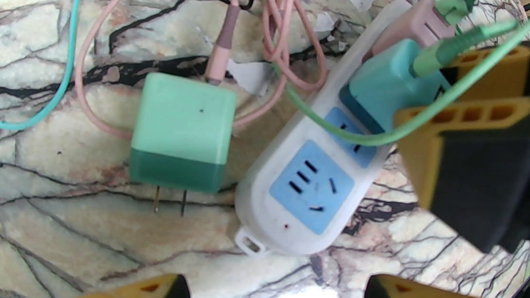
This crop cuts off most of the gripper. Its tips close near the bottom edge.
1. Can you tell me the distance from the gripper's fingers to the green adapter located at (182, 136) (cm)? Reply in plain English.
The gap is 6.5 cm.
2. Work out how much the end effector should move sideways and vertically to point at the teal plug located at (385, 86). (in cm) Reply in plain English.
The offset is 5.3 cm right and 4.1 cm up.
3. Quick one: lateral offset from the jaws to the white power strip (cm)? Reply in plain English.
1.6 cm right, more or less.
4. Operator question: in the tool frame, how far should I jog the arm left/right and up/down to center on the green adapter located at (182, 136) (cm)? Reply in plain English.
Aligning the claw with the green adapter located at (182, 136) in the end effector's frame takes 3.1 cm left and 2.5 cm up.
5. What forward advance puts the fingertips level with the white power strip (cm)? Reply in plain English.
Around 5.2 cm to go.
